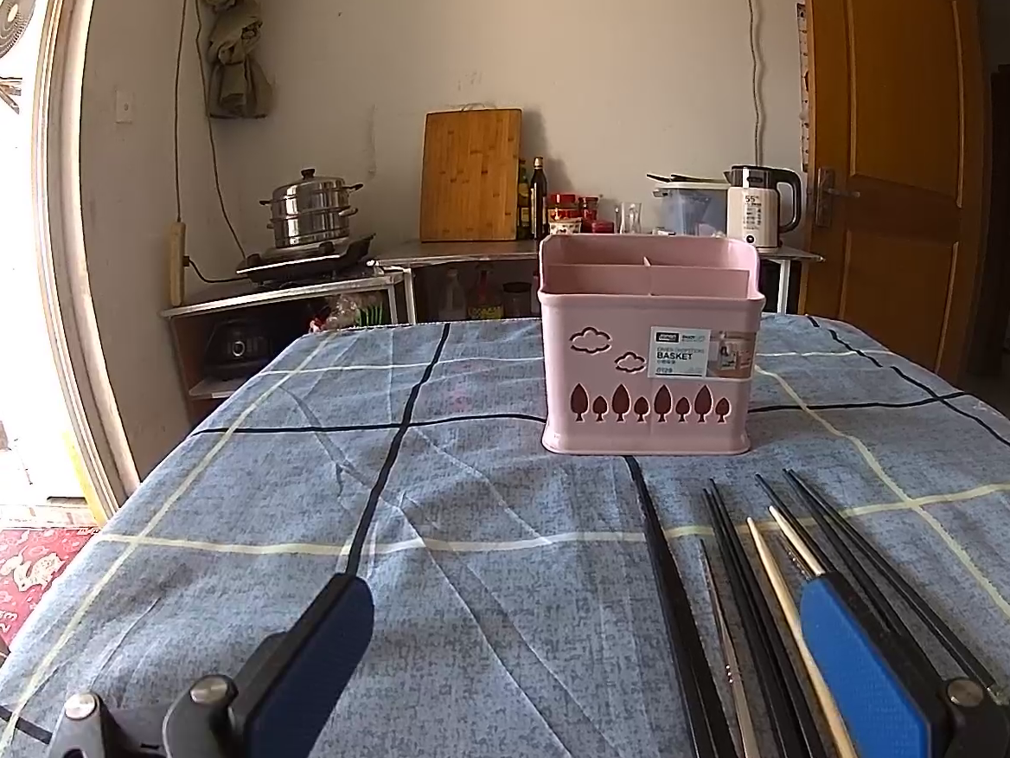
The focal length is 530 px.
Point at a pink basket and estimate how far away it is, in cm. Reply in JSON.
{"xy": [651, 324], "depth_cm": 32.7}
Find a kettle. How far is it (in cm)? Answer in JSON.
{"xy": [752, 199], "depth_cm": 125.5}
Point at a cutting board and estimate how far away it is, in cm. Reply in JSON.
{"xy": [469, 148], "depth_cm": 147.3}
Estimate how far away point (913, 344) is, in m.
1.602
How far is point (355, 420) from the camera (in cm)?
40.4
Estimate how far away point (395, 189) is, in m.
1.534
